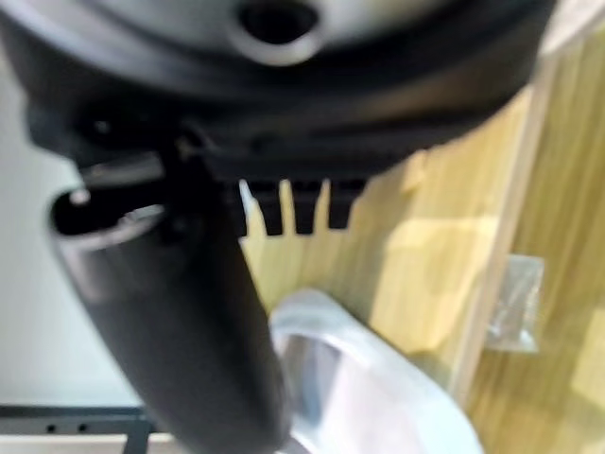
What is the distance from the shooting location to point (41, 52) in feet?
0.132

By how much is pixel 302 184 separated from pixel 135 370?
0.256ft

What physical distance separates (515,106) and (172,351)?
6.52 inches

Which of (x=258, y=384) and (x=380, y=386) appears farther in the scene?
(x=380, y=386)

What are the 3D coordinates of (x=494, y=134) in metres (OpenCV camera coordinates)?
(0.093, -0.049, 0.138)

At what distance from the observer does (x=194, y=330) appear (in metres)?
0.067

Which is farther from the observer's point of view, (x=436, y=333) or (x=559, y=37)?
(x=436, y=333)

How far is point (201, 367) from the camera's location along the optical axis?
7.3cm

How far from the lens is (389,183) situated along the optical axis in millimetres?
205

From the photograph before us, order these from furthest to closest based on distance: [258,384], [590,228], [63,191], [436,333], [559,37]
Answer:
[590,228] → [436,333] → [559,37] → [258,384] → [63,191]

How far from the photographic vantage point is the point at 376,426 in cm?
16.7

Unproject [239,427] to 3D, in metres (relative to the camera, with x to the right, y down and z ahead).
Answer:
(-0.019, 0.059, 0.088)

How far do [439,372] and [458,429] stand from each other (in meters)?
0.029

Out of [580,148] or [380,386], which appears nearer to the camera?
[380,386]

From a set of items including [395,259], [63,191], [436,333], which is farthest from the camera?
[395,259]

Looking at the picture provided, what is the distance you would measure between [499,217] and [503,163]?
26mm

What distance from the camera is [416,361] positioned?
6.26 inches

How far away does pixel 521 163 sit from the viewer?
0.131 metres

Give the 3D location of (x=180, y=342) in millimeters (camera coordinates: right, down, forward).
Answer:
(-29, 25, 68)

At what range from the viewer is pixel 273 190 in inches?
4.38

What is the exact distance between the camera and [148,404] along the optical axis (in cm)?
7.9

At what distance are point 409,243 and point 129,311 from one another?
16.0cm

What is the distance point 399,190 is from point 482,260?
0.076 metres
